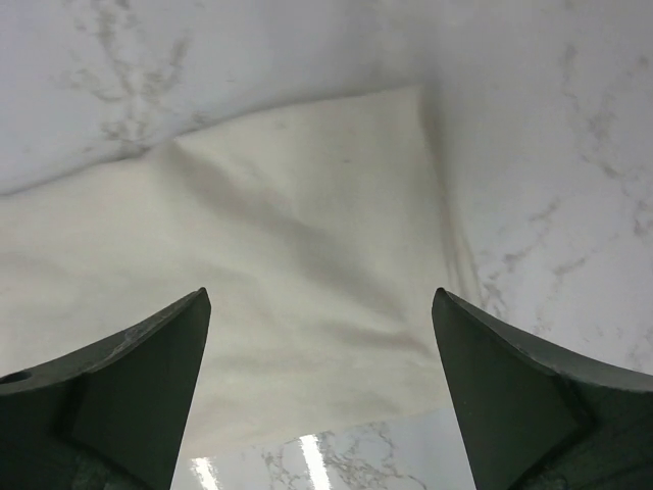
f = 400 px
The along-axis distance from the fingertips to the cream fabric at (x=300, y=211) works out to 7.4 centimetres.
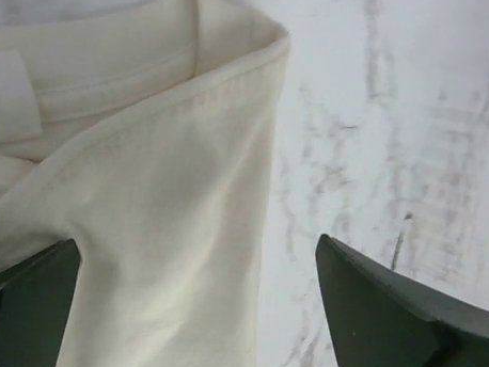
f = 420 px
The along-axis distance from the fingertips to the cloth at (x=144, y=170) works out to 2.1 centimetres.
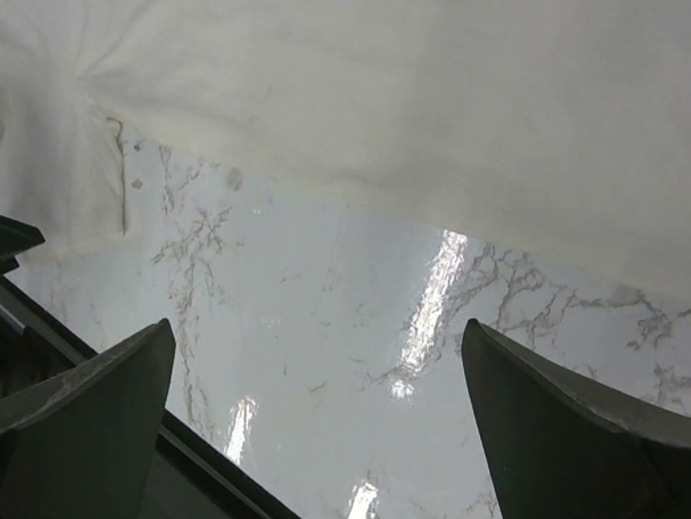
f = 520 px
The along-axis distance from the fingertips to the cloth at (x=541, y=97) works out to 10.3 centimetres.
